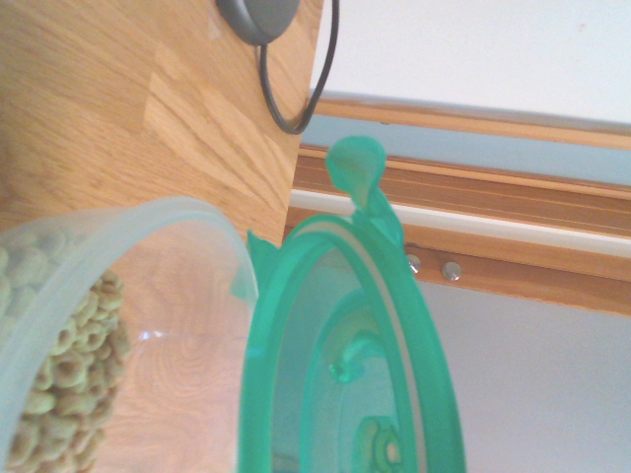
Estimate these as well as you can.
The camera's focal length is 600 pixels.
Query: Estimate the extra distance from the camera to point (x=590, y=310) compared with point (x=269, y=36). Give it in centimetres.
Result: 153.9
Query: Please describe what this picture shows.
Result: A clear container with ring-shaped cereal inside sits on a wooden surface beside an upright green lid, with a dark object with a cable at the top and wooden trim against a pale wall on the right.
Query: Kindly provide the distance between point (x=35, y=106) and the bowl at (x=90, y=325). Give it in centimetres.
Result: 8.3
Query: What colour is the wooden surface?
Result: The wooden surface is light brown.
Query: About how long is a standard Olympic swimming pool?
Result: A standard Olympic swimming pool is 50 metres long.
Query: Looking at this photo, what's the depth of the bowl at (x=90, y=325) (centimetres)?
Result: 21.7
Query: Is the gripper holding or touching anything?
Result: No gripper fingers can be clearly made out in the photo, so I can't tell whether it is holding or touching anything.
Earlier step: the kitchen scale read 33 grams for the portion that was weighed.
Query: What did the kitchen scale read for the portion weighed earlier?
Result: The scale read 33 grams.
